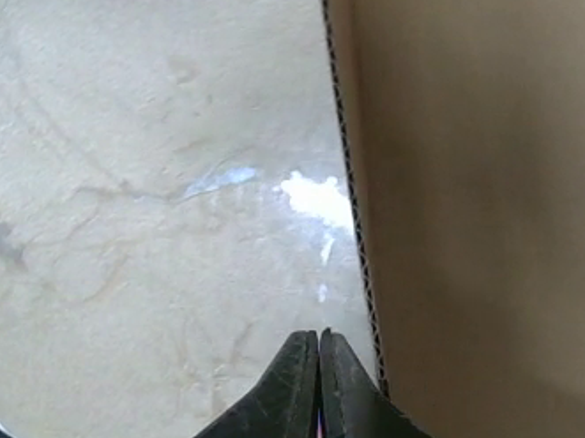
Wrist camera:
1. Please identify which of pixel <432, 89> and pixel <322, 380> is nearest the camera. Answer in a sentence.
Pixel <322, 380> sits closer.
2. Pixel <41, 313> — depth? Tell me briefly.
About 23.2 cm.
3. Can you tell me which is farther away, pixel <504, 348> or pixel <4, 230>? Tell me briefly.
Pixel <4, 230>.
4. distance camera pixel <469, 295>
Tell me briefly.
16.1 cm from the camera.
